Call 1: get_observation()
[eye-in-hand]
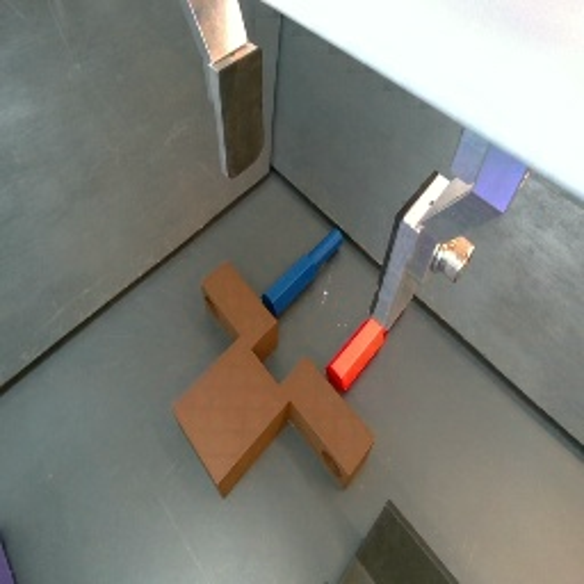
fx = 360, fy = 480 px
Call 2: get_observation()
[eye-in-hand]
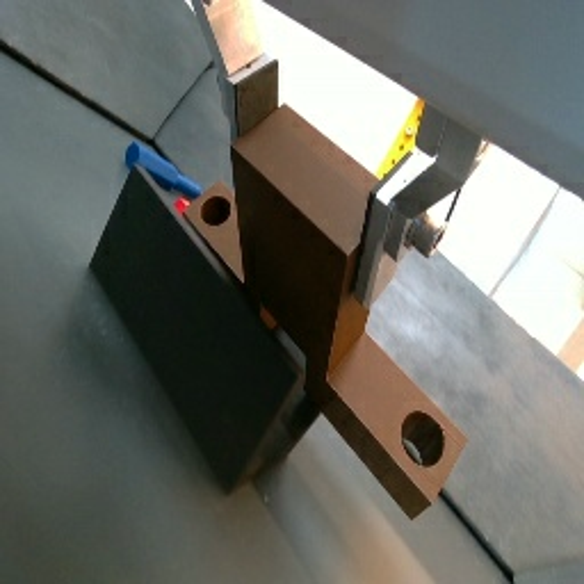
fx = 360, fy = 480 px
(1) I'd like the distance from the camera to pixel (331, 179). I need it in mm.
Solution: 136
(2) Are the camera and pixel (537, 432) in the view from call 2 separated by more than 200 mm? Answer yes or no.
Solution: Yes
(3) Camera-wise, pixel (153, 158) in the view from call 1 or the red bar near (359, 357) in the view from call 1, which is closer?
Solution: red bar near (359, 357) in the view from call 1
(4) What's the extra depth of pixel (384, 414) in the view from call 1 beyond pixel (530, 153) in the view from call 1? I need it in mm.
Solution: 239
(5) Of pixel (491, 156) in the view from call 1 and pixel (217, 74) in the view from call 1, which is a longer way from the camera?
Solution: pixel (217, 74) in the view from call 1
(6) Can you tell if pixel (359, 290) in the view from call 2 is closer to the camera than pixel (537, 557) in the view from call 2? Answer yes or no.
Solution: Yes
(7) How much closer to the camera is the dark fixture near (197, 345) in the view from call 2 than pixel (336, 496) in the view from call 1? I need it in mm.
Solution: 116
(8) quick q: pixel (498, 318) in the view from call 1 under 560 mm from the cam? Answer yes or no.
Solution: Yes
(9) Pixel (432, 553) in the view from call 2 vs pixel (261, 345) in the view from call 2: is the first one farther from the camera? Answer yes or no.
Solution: Yes
